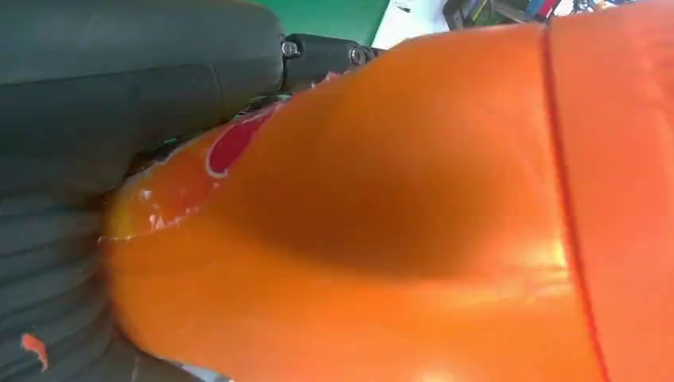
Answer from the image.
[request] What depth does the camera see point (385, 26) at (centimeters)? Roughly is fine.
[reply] 66 centimeters
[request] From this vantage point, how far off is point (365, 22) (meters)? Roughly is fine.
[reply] 0.59 meters
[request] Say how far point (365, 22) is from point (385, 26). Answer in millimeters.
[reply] 82 millimeters
